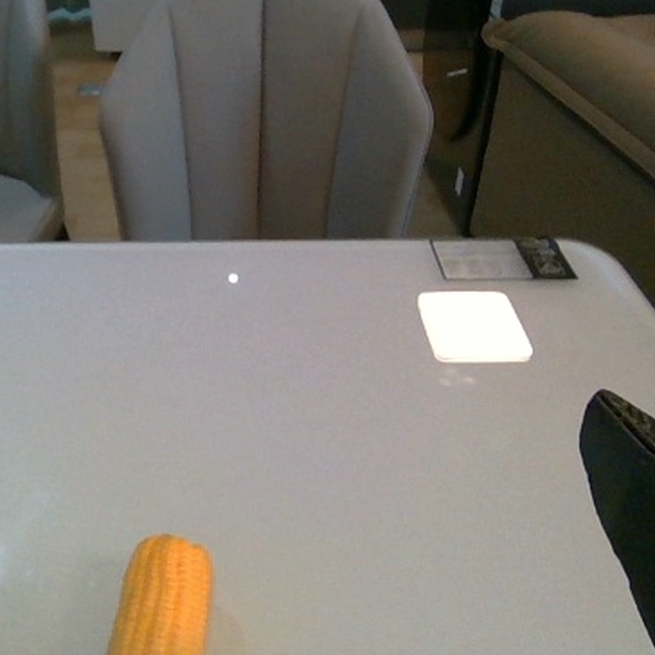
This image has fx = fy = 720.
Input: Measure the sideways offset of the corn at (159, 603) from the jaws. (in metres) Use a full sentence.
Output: The arm's lateral step to align the jaws with the corn at (159, 603) is 0.045m to the left.
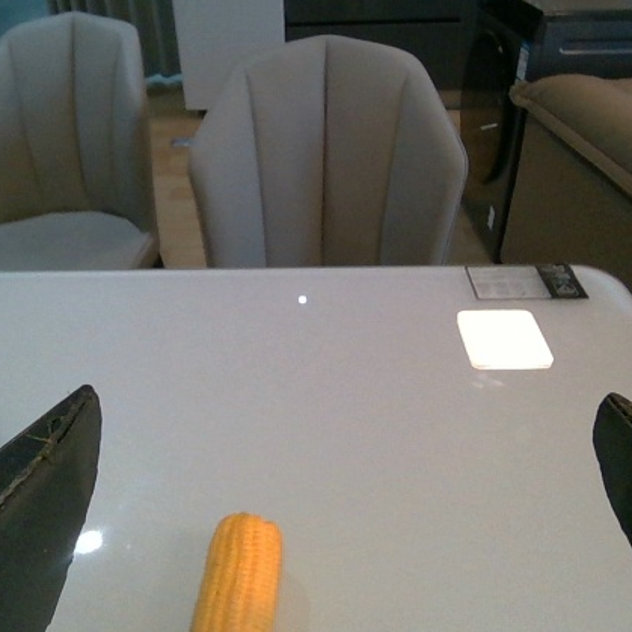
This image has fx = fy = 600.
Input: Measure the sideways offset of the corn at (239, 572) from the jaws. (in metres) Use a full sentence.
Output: The arm's lateral step to align the jaws with the corn at (239, 572) is 0.046m to the left.
